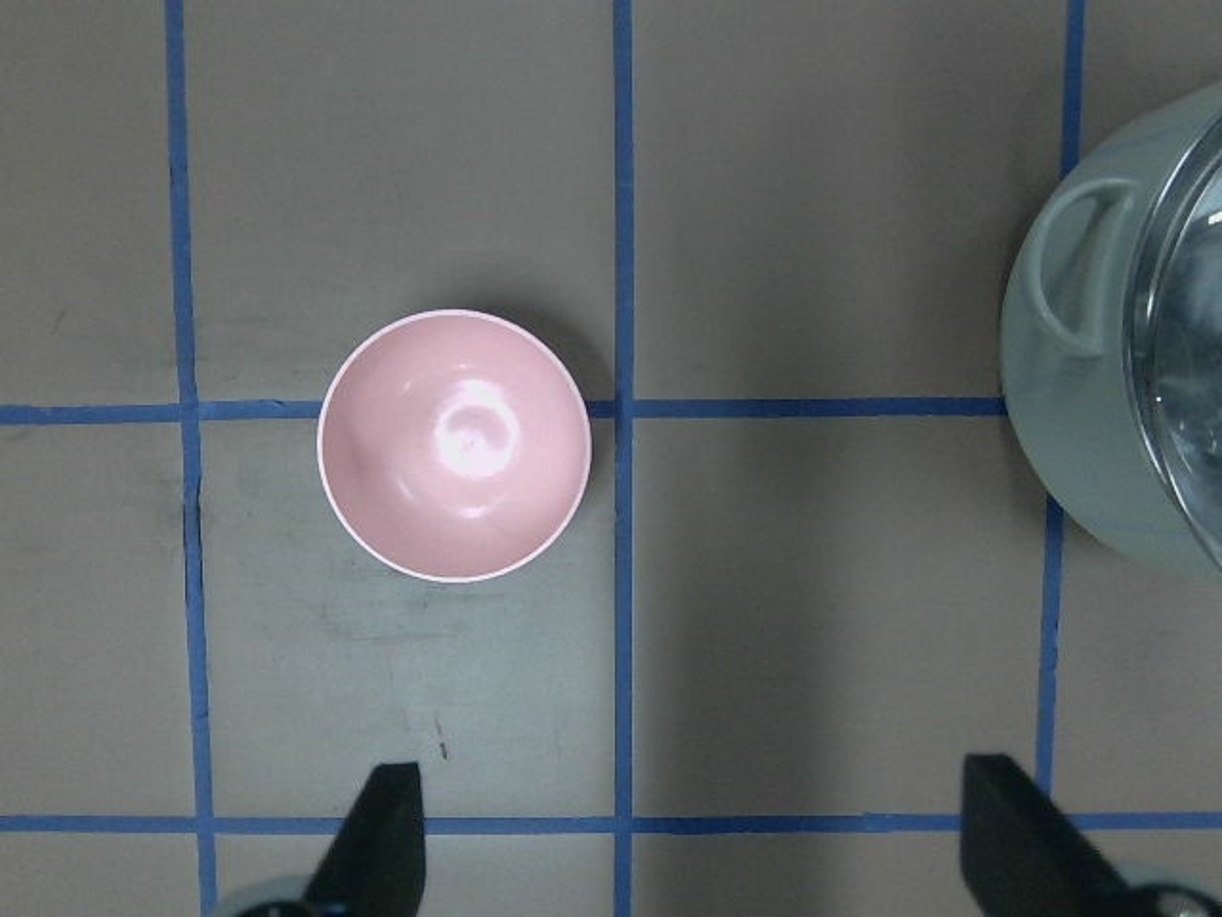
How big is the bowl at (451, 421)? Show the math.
True span ≈ 13.5 cm
Edges: (357, 349), (551, 544)
Span in pixels = √((551 - 357)² + (544 - 349)²) = 275 px
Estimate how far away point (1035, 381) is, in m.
0.421
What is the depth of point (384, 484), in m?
0.474
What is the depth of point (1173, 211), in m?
0.350
